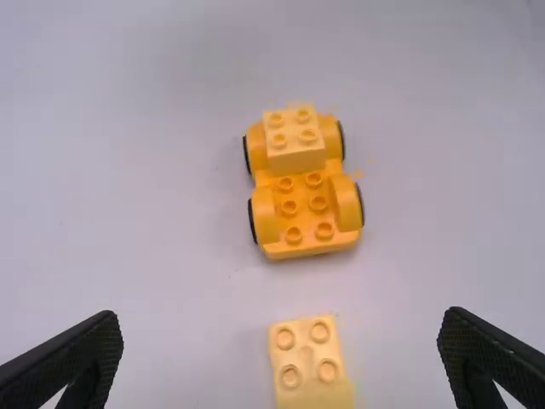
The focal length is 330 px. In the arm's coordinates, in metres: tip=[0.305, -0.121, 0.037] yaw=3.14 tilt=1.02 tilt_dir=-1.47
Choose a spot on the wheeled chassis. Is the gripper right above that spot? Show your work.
Wheeled chassis: pixel (304, 195)
Where the gripper would land: (305, 358)
Error right in the image ≈ 0.004 m
Error up in the image ≈ 0.081 m
Image right, in the arm's axes = (cos(yaw), sin(yaw)) = (cos(3.14), sin(3.14)) = (-1.000, 0.002)
Image up, in the arm's axes = (-sin(yaw), cos(yaw)) = (-0.002, -1.000)
Move = error right * image right + error up * image up = 0.004 * (-1.000, 0.002) + 0.081 * (-0.002, -1.000) = (-0.004, -0.081) m
Goal = tip + move = (0.305, -0.121) + (-0.004, -0.081) = (0.301, -0.202) m
Length of the move = sqrt((-0.004)^2 + (-0.081)^2) = 0.081 m
Lined up (within 0.02 m)? 0.081 >= 0.02, so no
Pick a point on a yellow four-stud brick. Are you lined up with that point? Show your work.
Yellow four-stud brick: pixel (310, 391)
Where the gripper would land: (305, 358)
Error right in the image ≈ 0.002 m
Error up in the image ≈ -0.013 m
Image right, in the arm's axes = (cos(yaw), sin(yaw)) = (cos(3.14), sin(3.14)) = (-1.000, 0.002)
Image up, in the arm's axes = (-sin(yaw), cos(yaw)) = (-0.002, -1.000)
Move = error right * image right + error up * image up = 0.002 * (-1.000, 0.002) + (-0.013) * (-0.002, -1.000) = (-0.002, 0.013) m
Goal = tip + move = (0.305, -0.121) + (-0.002, 0.013) = (0.303, -0.108) m
Length of the move = sqrt((-0.002)^2 + 0.013^2) = 0.013 m
Lined up (within 0.02 m)? 0.013 < 0.02, so yes
